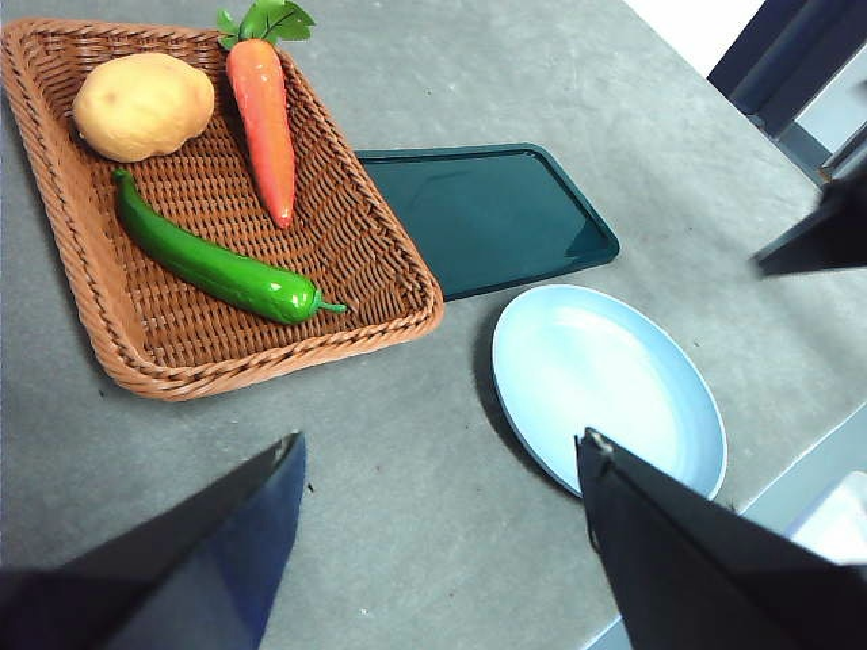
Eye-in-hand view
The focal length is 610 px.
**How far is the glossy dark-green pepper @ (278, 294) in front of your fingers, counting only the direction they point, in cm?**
Looks like 23.2 centimeters.

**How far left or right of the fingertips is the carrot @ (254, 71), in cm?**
13.3 centimeters left, more or less.

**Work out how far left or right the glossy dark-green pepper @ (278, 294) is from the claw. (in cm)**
Estimate: 9.7 centimeters left.

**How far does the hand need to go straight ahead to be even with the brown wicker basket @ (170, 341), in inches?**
8.4 inches more.

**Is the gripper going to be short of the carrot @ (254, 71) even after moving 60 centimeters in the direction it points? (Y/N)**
N.

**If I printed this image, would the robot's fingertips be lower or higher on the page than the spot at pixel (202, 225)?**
In the image, the robot's fingertips appear lower than the spot at pixel (202, 225).

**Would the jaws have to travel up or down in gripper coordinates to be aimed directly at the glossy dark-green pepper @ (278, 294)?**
You'd move down.

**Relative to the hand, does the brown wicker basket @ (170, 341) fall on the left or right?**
Pretty sure it's left.

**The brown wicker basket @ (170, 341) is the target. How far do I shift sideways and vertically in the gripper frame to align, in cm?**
Move 15.6 centimeters left and 6.1 centimeters down.

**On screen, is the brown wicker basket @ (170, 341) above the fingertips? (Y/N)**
Y.

